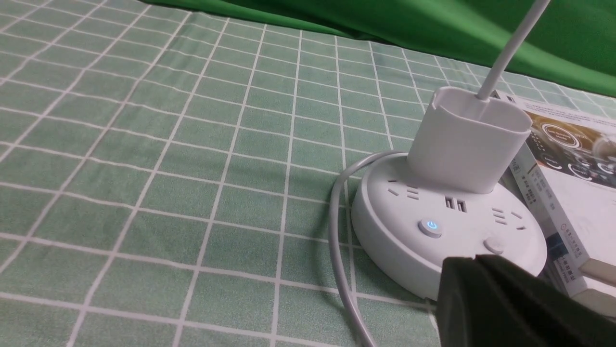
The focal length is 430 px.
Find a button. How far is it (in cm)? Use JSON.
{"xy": [430, 227], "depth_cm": 28.5}
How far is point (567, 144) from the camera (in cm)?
41.6
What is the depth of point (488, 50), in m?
0.637
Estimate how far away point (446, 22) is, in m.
0.616
